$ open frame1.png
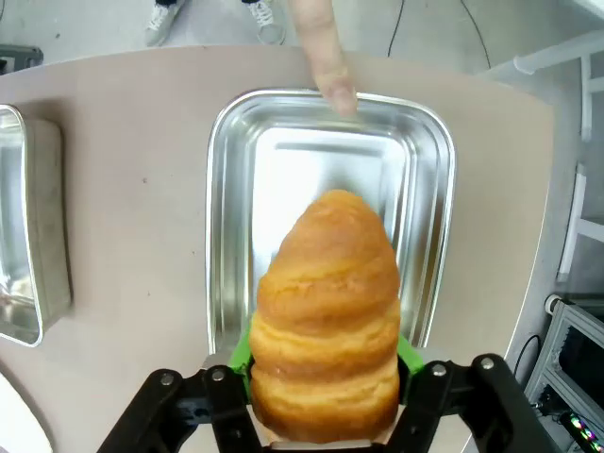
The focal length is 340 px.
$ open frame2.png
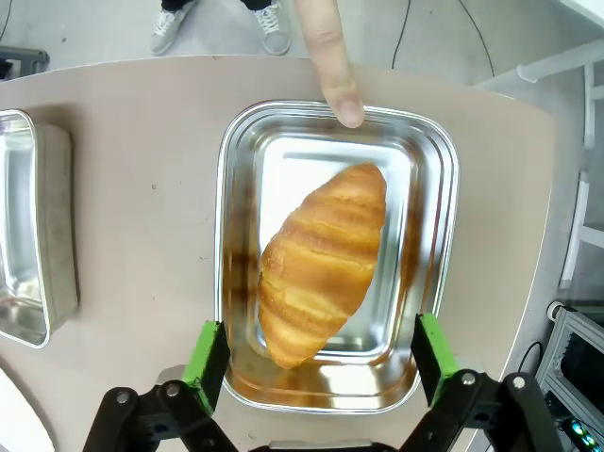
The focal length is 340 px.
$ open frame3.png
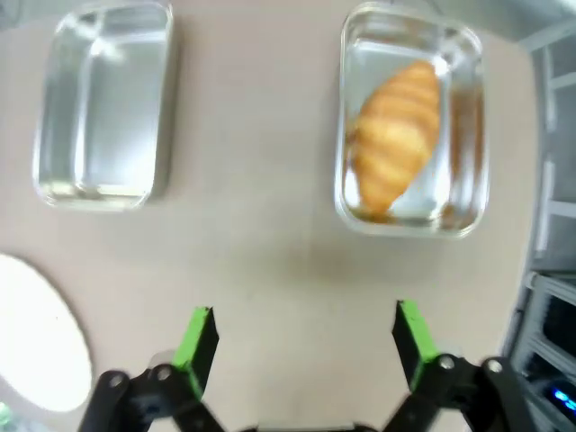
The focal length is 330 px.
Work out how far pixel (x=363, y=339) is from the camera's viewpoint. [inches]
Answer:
11.8 inches
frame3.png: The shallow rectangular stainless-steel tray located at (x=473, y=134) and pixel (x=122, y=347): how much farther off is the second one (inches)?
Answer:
2.4 inches
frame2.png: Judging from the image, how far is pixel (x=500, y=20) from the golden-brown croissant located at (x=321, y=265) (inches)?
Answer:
49.9 inches
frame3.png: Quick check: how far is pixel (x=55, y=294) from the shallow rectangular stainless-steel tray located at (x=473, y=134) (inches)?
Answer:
17.4 inches
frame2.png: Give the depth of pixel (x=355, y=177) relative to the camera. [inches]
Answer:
7.4 inches
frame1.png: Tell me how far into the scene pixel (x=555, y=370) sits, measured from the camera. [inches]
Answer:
41.1 inches
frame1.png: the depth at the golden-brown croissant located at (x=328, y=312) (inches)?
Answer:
3.5 inches
